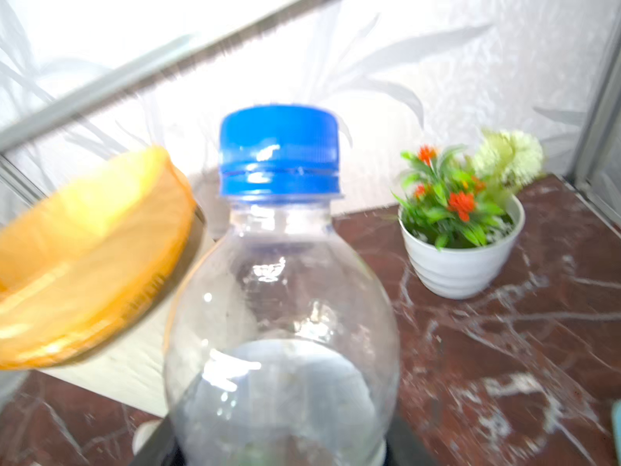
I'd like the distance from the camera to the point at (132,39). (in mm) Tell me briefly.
418 mm or so.
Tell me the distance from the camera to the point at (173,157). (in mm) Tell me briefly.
About 563 mm from the camera.
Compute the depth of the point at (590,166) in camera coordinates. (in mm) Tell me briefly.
About 499 mm from the camera.
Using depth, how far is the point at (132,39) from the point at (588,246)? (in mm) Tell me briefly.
Approximately 756 mm.
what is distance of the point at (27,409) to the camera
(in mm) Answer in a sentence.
It's 459 mm away.
